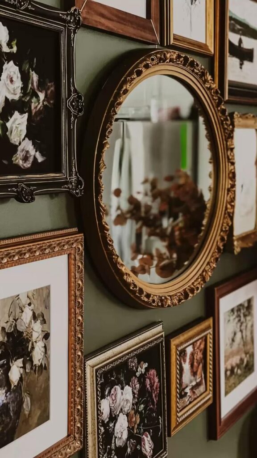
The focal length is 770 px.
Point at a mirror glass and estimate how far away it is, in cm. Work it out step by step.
Pixel: (158, 179)
Opposite edges: (154, 282), (161, 75)
Span in pixels = √((161 - 154)² + (282 - 75)²) = 207 px
Physical span ≈ 47.5 cm
Depth = focal length · physical span / span in pixels = 770 · 47.5 / 207 = 176.7 cm
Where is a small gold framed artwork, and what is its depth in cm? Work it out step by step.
Pixel: (188, 373)
Opposite edges: (173, 435), (197, 320)
Span in pixels = √((197 - 173)² + (435 - 320)²) = 117 px
Physical span ≈ 28.8 cm
Depth = focal length · physical span / span in pixels = 770 · 28.8 / 117 = 189.5 cm
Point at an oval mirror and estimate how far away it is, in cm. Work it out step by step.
Pixel: (157, 178)
Opposite edges: (153, 305), (164, 50)
Span in pixels = √((164 - 153)² + (305 - 50)²) = 255 px
Physical span ≈ 58.1 cm
Depth = focal length · physical span / span in pixels = 770 · 58.1 / 255 = 175.4 cm
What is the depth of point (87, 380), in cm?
157.7
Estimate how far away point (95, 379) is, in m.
1.586
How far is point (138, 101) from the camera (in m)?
1.664
